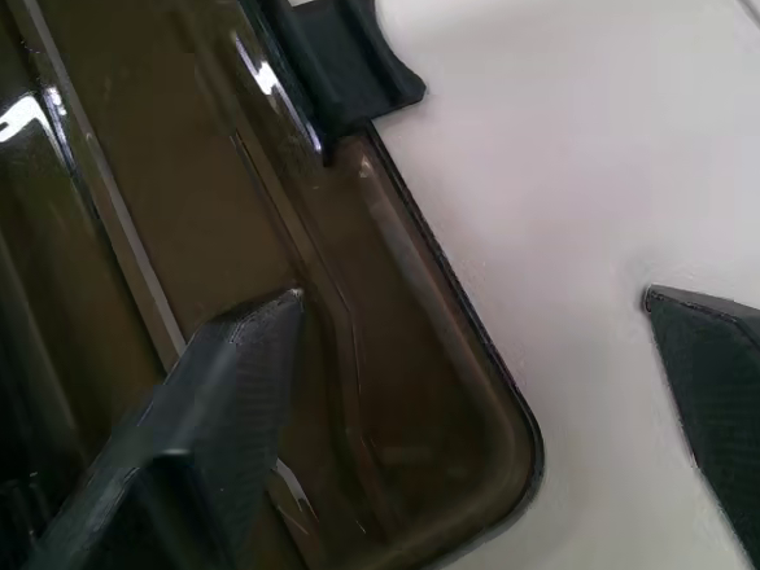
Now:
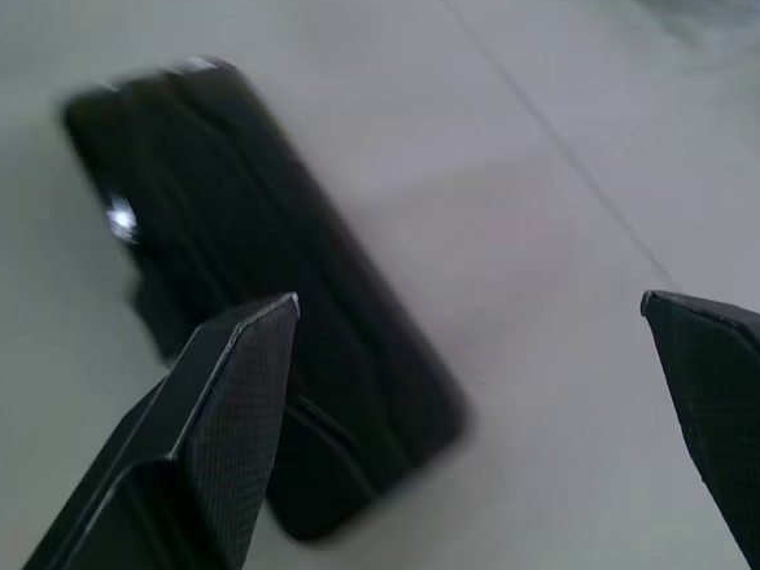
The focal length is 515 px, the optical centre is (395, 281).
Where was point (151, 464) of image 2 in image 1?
on the gripper
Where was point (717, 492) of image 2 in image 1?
on the gripper
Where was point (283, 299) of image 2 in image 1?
on the gripper
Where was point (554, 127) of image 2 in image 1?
out of view
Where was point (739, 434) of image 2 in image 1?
on the gripper
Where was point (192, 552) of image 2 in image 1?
on the gripper
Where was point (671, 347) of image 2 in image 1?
on the gripper
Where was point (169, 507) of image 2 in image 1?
on the gripper
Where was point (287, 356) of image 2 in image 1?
on the gripper
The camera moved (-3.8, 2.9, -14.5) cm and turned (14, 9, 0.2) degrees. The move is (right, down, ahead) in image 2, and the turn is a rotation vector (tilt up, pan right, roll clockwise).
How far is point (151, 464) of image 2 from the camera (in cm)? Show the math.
In image 1: it moves with the camera, so can't triangulate
Depth by eye ≈ 5.6 cm
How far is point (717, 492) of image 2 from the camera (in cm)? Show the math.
In image 1: it moves with the camera, so can't triangulate
Depth by eye ≈ 7.8 cm
